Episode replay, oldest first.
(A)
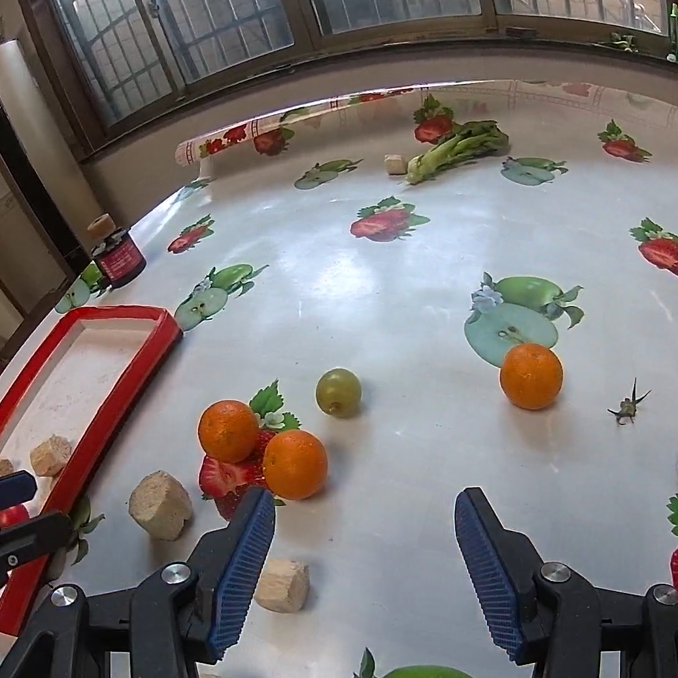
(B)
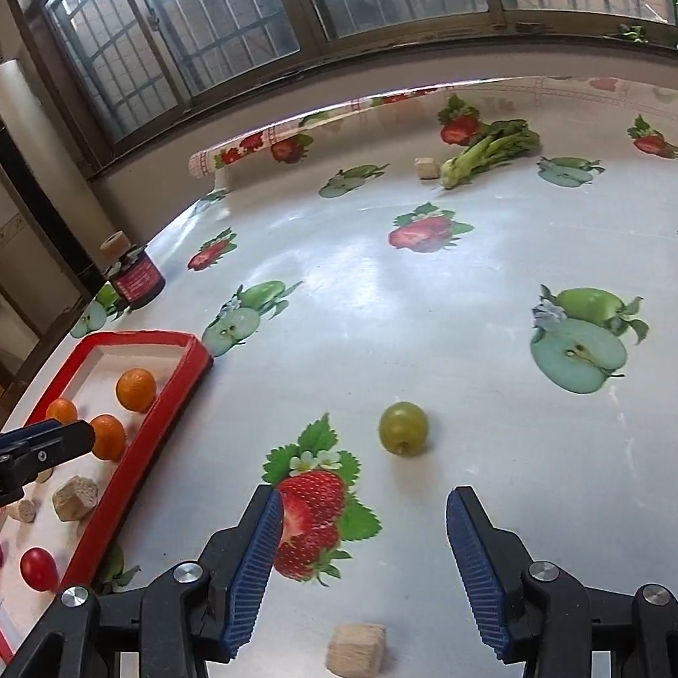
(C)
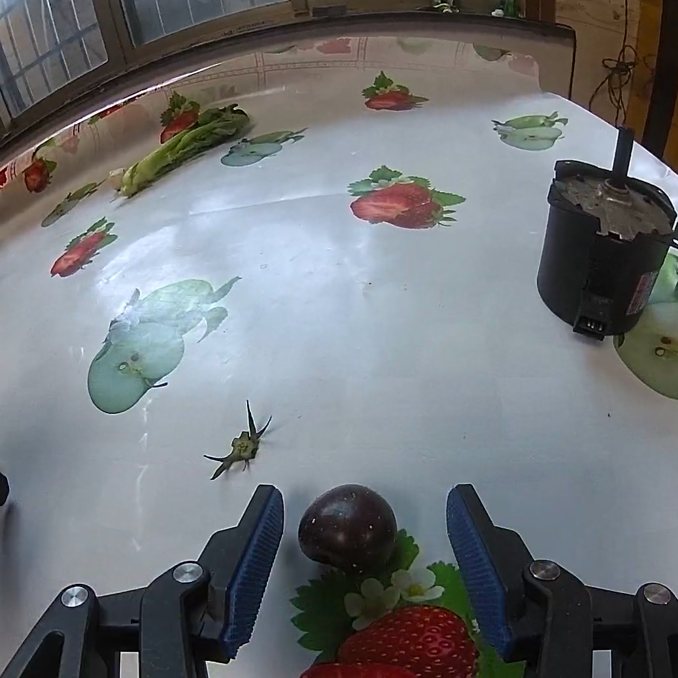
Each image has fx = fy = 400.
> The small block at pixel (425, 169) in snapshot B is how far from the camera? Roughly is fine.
Roughly 39 centimeters.
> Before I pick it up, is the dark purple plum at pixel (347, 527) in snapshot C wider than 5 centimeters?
No.
